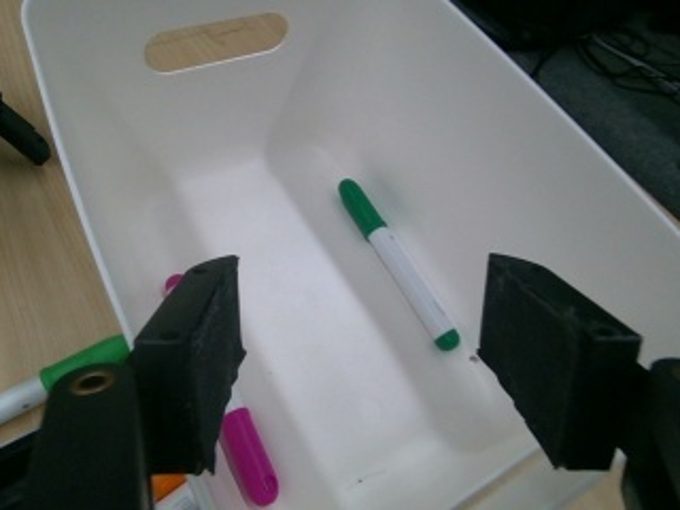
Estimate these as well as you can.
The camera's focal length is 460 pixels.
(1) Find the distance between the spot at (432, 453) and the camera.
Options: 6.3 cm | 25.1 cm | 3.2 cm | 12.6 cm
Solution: 25.1 cm
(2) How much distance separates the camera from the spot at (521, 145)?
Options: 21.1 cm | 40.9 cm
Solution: 21.1 cm
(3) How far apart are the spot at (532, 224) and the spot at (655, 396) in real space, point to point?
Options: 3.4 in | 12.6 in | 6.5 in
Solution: 6.5 in
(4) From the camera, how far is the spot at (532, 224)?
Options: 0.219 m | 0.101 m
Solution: 0.219 m
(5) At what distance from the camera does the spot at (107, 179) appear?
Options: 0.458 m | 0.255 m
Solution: 0.255 m
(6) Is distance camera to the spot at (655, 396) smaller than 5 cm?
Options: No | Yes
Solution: No
